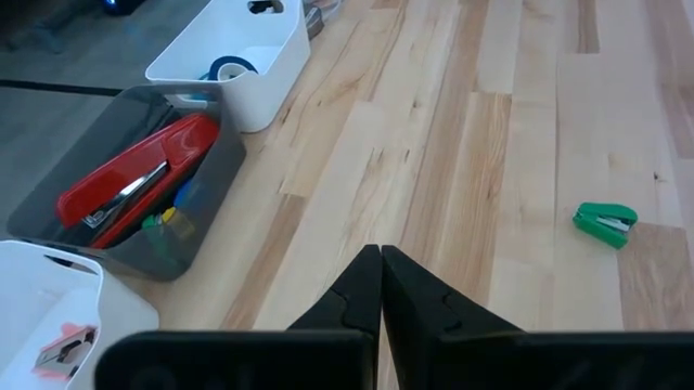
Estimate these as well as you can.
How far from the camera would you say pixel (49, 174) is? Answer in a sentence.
I'd say 32.2 cm.
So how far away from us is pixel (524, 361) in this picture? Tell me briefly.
Depth: 3.6 cm.
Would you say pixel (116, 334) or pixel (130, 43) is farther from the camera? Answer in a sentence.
The more distant is pixel (130, 43).
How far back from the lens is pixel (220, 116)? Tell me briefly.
Looks like 38.3 cm.
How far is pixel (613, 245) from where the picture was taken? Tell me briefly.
26.9 cm, roughly.
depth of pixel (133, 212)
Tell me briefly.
Somewhere near 34.5 cm.
